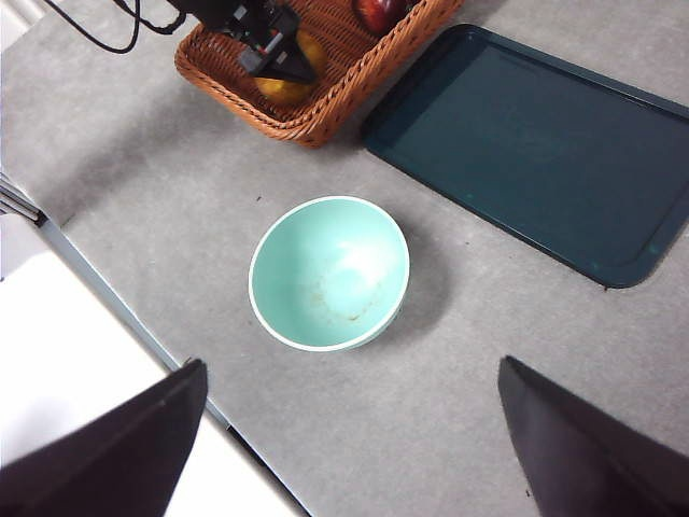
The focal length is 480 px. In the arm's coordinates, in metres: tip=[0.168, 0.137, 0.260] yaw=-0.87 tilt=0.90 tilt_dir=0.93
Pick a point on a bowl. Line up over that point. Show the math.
Bowl: at (328, 271)
Going straight down, the gripper lands at: (448, 466)
Error right in the picture ≈ -0.085 m
Error up in the picture ≈ 0.148 m
Picture right, in the arm's axes = (cos(yaw), sin(yaw)) = (cos(-0.87), sin(-0.87)) = (0.645, -0.764)
Picture up, in the arm's axes = (-sin(yaw), cos(yaw)) = (0.764, 0.645)
Move = error right × picture right + error up × picture up = -0.085 × (0.645, -0.764) + 0.148 × (0.764, 0.645) = (0.058, 0.160) m
New position = tip + move = (0.168, 0.137) + (0.058, 0.160) = (0.226, 0.297) m
Length of the move = √(0.058² + 0.160²) = 0.170 m
Lined up already (within 0.02 m)? 0.170 ≥ 0.02, so no
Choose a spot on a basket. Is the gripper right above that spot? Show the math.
Basket: at (350, 85)
Going straight down, the gripper lands at: (448, 466)
Error right in the picture ≈ -0.050 m
Error up in the picture ≈ 0.285 m
Picture right, in the arm's axes = (cos(yaw), sin(yaw)) = (cos(-0.87), sin(-0.87)) = (0.645, -0.764)
Picture up, in the arm's axes = (-sin(yaw), cos(yaw)) = (0.764, 0.645)
Move = error right × picture right + error up × picture up = -0.050 × (0.645, -0.764) + 0.285 × (0.764, 0.645) = (0.185, 0.222) m
New position = tip + move = (0.168, 0.137) + (0.185, 0.222) = (0.353, 0.359) m
Length of the move = √(0.185² + 0.222²) = 0.289 m
Lined up (within 0.02 m)? 0.289 ≥ 0.02, so no
